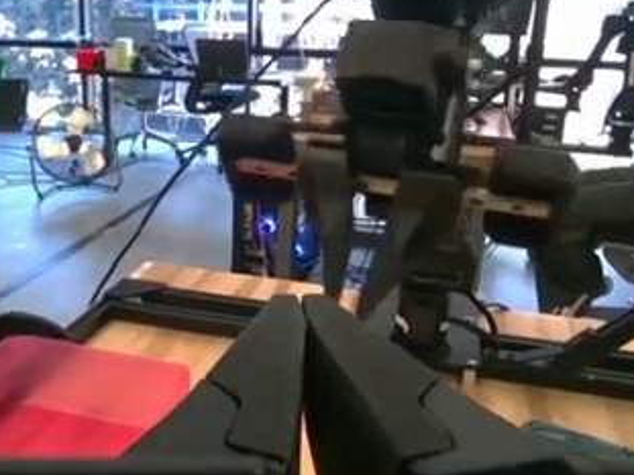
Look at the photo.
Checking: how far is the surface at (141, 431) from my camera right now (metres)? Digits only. 0.58
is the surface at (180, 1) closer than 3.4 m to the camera No.
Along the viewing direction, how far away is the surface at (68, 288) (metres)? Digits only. 2.82
